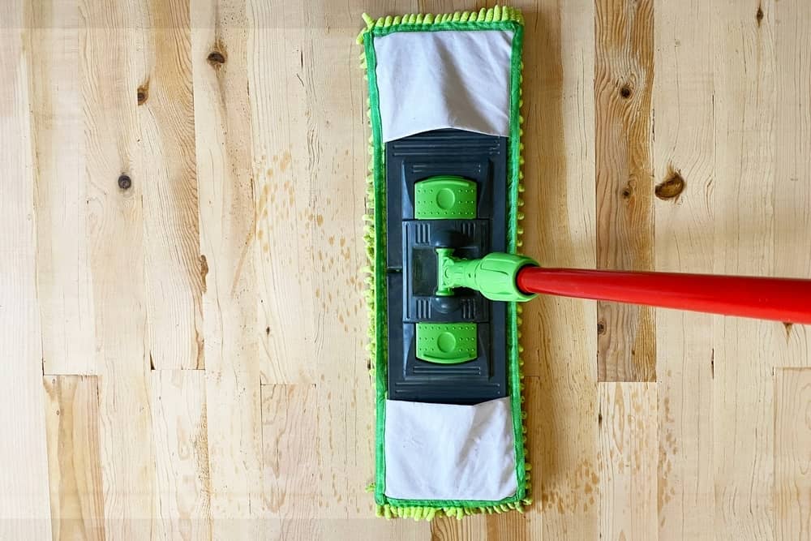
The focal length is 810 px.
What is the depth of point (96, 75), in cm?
76.8
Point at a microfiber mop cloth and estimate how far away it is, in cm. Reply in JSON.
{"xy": [439, 108], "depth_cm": 72.0}
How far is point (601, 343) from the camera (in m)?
0.77
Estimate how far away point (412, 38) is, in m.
0.73
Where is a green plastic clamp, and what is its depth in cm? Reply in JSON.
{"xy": [482, 275], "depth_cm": 62.5}
